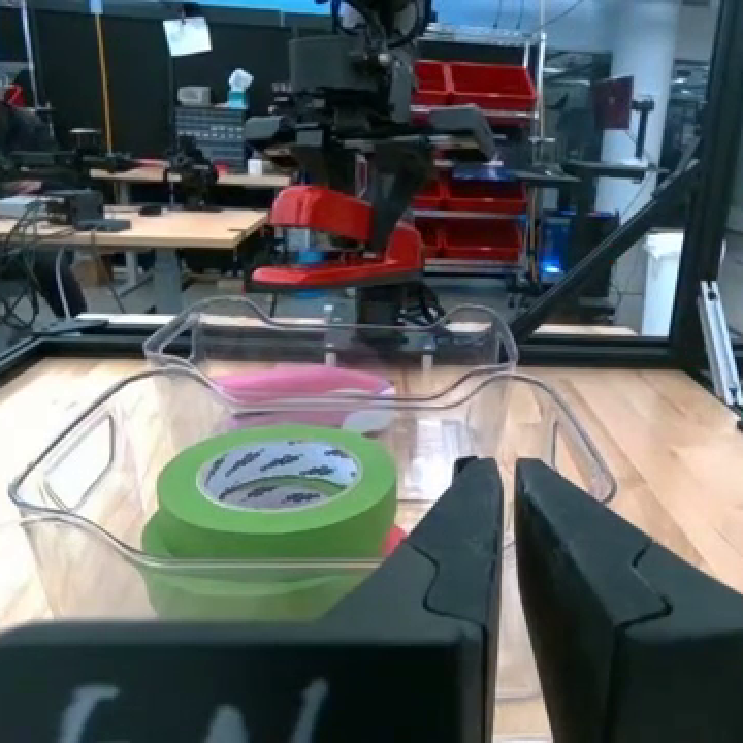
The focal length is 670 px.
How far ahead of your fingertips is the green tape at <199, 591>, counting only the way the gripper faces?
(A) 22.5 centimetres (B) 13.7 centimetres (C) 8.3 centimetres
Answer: (B)
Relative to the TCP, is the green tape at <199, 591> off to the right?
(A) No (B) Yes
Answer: (A)
